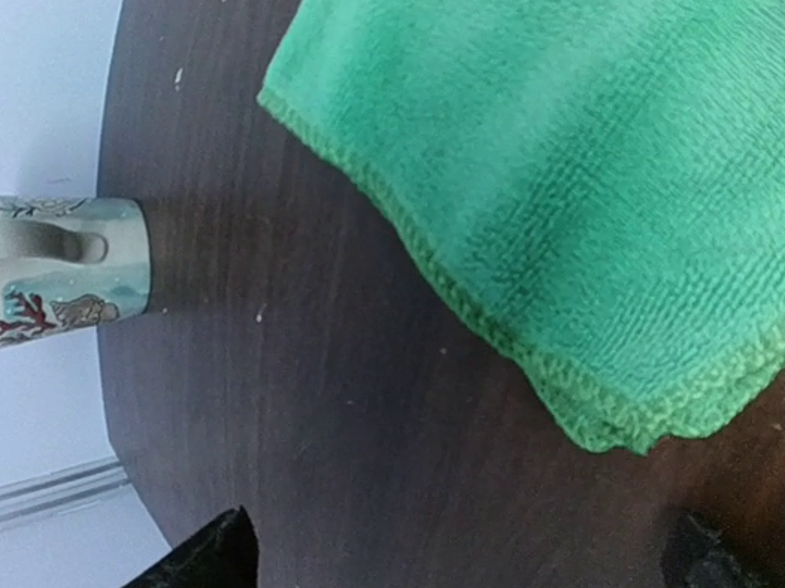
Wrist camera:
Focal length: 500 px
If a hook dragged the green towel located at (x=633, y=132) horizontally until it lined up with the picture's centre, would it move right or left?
Left.
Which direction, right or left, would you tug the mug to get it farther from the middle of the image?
Left.
